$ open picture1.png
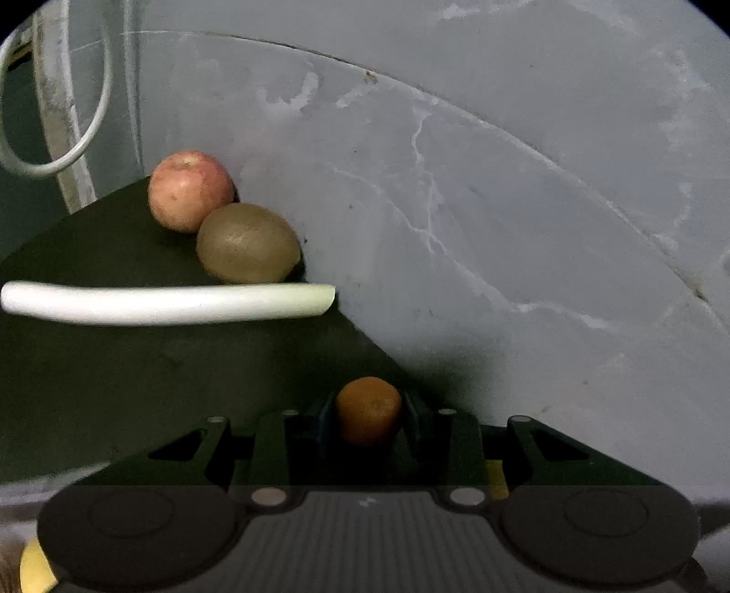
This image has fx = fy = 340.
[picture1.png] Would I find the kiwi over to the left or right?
left

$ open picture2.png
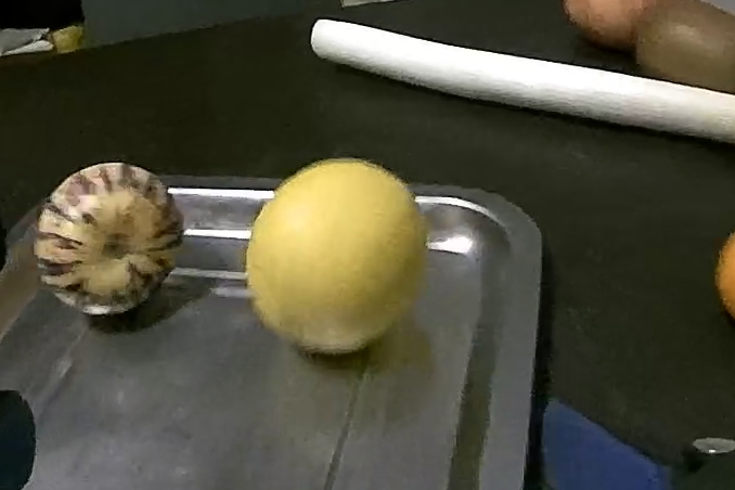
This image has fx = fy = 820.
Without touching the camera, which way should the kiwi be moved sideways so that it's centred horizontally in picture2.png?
left

